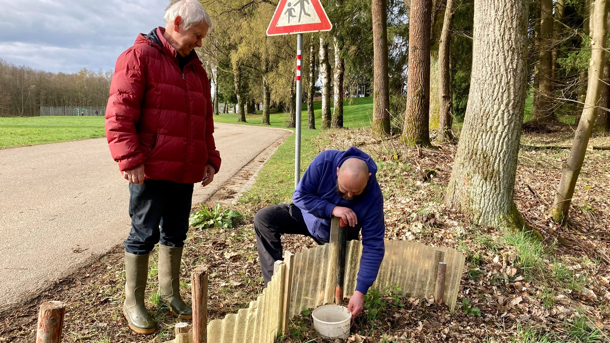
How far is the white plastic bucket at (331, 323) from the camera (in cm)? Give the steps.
Opposite edges: (312, 317), (351, 317)
True size ≈ 25.7 cm
Apparent size = 351 - 312 = 39 px
Focal length ≈ 390 px
Depth = focal length × true size / apparent size = 390 × 25.7 / 39 = 257.0 cm
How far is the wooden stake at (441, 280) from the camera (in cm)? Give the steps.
Opposite edges: (442, 261), (438, 303)
True size ≈ 32.4 cm
Apparent size = √((442 - 438)² + (303 - 261)²) = 42 px
Depth = focal length × true size / apparent size = 390 × 32.4 / 42 = 300.9 cm
